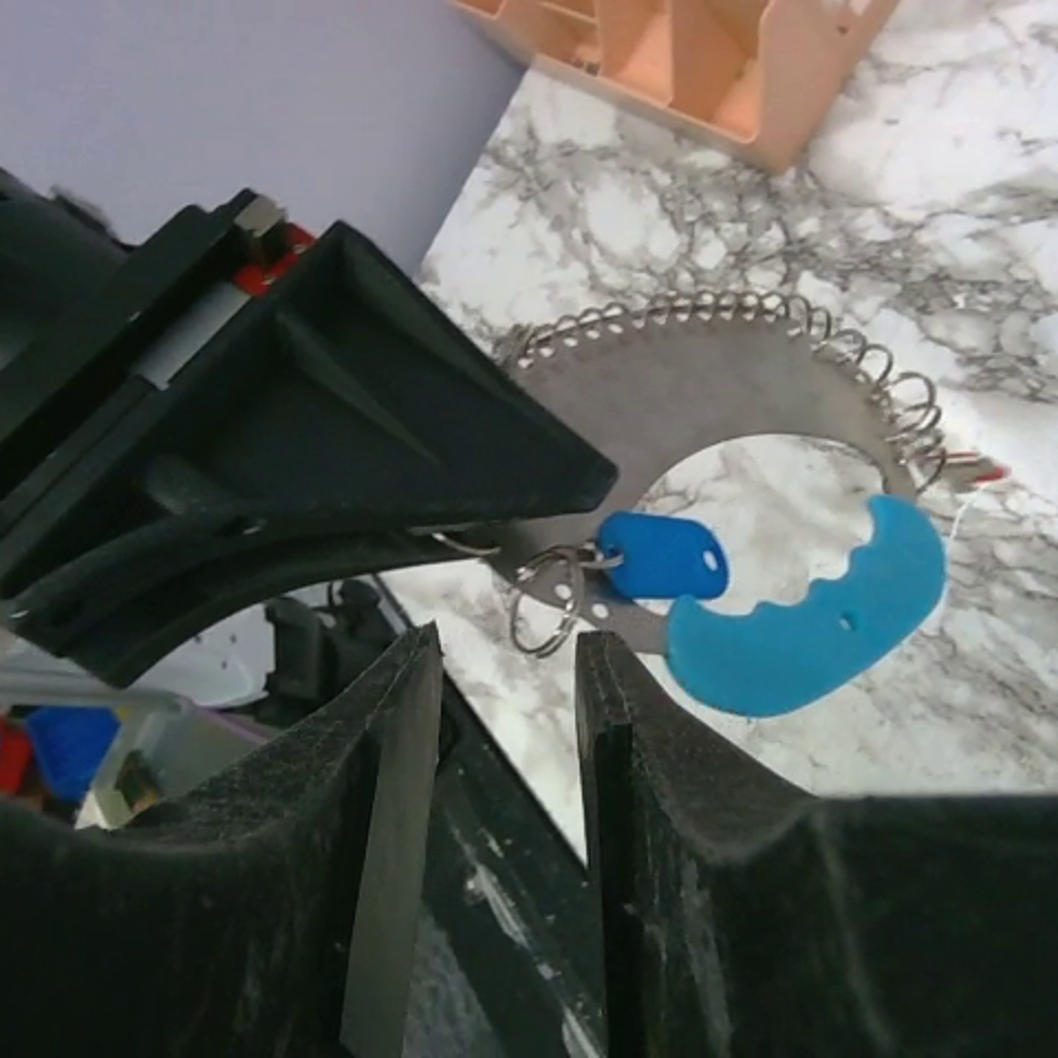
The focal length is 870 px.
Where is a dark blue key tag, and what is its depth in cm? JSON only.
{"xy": [673, 560], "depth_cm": 20.3}
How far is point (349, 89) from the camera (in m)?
0.710
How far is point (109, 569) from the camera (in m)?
0.151
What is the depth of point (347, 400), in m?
0.181
